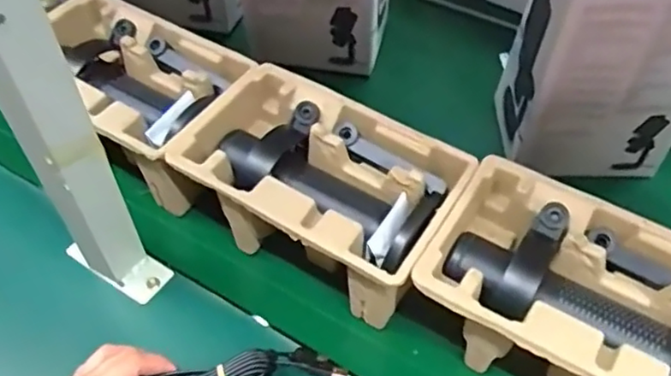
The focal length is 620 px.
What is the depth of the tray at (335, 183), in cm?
54.9
